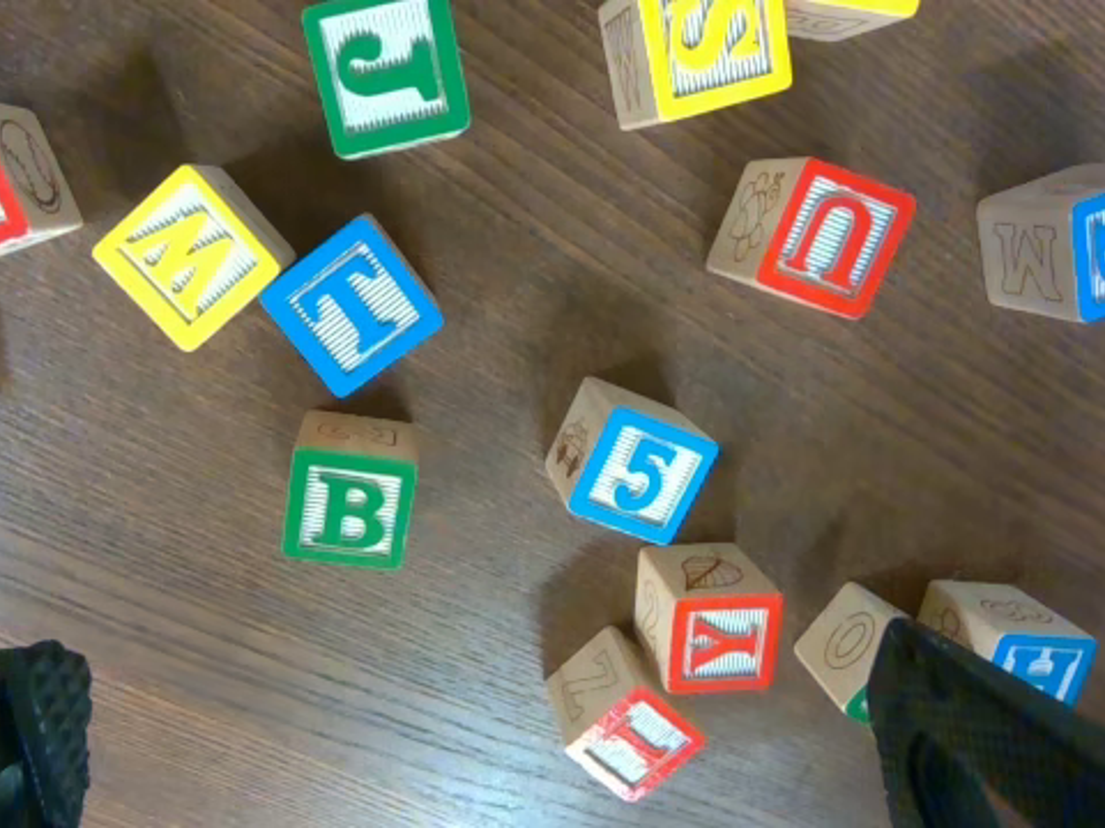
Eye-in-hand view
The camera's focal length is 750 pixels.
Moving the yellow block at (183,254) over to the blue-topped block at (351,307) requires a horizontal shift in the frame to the right.
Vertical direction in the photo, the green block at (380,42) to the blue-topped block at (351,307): down.
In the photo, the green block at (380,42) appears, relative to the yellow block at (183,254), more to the right.
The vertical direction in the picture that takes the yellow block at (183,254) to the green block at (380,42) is up.
